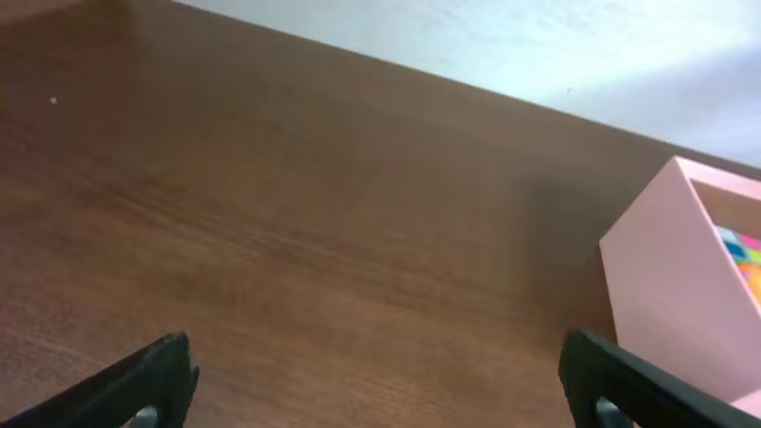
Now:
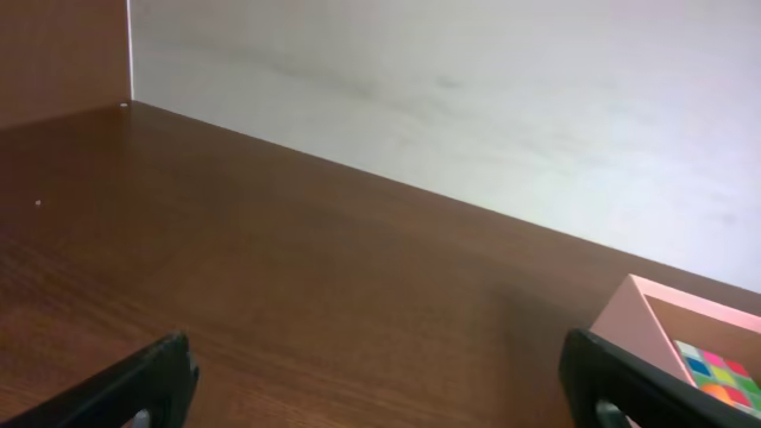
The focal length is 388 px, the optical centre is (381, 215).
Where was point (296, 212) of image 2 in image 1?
[316, 105]
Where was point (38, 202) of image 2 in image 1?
[53, 100]
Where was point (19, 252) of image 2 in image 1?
[47, 150]
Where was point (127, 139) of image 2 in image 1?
[133, 33]
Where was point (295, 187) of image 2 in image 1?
[313, 79]
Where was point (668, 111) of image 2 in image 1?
out of view
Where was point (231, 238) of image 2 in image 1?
[251, 132]
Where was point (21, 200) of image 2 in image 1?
[38, 99]
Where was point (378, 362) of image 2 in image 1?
[405, 248]
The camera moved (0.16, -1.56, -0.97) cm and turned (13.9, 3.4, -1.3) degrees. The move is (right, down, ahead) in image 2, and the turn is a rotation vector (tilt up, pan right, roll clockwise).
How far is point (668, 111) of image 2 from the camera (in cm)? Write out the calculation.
In image 1: out of view, so can't triangulate
Depth ≈ 51.5 cm
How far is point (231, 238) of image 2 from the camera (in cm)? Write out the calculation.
In image 1: (251, 132)
Lens distortion: small
With the camera's turn undone = (251, 132) rotated by (-13.9, -3.4, 1.3) degrees = (229, 223)
Disparity in y = 223 - 238 = -15 px
Pixels from centre = 223 - 215 = 8 px
Depth = (focal length · move down - pixels from centre · move ahead) / disparity = (388 · (-1.56) - 8 · (-0.97)) / (-15) = (-605.28 - (-7.76)) / (-15) = -597.52 / (-15) = 39.8 cm
